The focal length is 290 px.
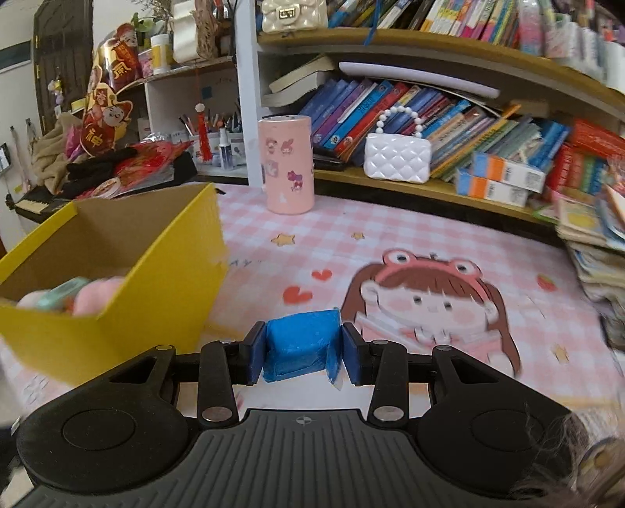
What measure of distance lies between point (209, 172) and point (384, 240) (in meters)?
0.532

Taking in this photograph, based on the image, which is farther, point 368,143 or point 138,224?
point 368,143

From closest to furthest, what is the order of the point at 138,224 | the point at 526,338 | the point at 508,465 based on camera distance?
1. the point at 508,465
2. the point at 526,338
3. the point at 138,224

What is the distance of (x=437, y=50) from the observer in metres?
0.395

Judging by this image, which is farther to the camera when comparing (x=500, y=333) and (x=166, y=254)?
(x=500, y=333)

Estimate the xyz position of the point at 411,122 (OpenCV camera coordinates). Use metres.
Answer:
(0.203, -0.254, 0.475)

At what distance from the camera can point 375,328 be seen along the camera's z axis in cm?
27.8

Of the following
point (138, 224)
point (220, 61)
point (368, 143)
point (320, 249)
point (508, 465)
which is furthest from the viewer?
point (220, 61)

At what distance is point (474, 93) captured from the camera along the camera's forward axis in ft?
1.318

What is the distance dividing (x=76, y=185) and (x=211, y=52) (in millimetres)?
496

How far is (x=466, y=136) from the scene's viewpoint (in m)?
0.454

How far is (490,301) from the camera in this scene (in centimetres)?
29.5

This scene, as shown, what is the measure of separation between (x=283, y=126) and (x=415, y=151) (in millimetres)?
239

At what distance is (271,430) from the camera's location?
5.2cm

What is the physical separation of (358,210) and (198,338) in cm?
34.8

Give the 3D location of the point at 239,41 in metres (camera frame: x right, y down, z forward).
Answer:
(-0.122, -0.427, 0.445)

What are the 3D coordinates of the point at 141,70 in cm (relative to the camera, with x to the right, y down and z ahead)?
(-49.9, -59.0, 66.6)

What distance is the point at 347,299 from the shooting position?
1.033ft

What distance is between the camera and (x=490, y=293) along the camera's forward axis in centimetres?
30.7

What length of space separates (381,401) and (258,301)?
264 mm

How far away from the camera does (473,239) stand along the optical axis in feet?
1.355

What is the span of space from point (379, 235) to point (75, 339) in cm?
39.8

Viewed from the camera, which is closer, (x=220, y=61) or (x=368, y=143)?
(x=368, y=143)
